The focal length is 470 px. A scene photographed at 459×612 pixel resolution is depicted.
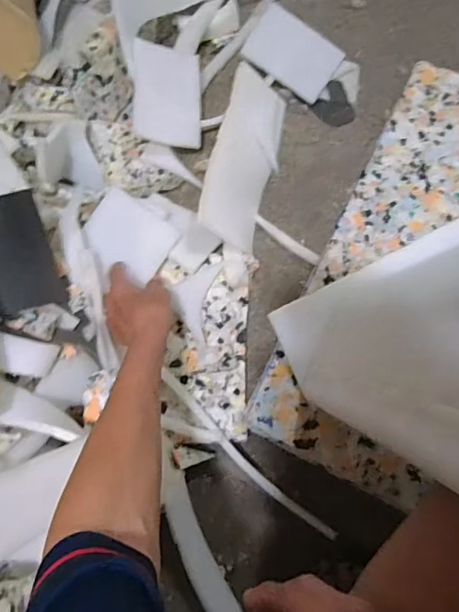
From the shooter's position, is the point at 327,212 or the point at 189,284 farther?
the point at 327,212

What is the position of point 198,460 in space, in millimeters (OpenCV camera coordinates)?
(-40, 204, 629)

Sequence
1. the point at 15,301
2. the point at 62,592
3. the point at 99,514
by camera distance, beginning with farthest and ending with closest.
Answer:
the point at 15,301 > the point at 99,514 > the point at 62,592

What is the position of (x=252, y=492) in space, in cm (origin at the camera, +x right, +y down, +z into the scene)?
(3.1, 25.5, 65.1)

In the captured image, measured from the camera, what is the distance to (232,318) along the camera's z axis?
0.676 metres

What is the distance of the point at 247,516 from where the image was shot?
0.640 meters

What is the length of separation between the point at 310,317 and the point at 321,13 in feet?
2.035

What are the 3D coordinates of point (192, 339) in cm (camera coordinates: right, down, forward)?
(-5.2, 4.7, 66.4)

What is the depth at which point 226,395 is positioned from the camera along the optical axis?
64.9 centimetres

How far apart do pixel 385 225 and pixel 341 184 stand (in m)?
0.108

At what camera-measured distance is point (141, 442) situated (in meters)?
0.393

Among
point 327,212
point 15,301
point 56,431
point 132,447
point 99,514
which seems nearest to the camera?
point 99,514

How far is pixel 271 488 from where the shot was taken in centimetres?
62.3

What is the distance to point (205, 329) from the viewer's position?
66.7cm

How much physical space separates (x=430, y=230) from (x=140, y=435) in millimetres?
530

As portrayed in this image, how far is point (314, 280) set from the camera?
27.01 inches

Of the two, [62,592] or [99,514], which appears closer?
[62,592]

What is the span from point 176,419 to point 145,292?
196mm

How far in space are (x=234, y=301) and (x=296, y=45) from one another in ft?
1.499

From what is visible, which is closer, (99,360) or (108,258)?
(99,360)

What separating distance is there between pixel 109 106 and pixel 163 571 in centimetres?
67.5

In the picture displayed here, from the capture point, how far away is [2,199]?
52.6 cm

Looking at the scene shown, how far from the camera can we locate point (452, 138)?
2.480 ft
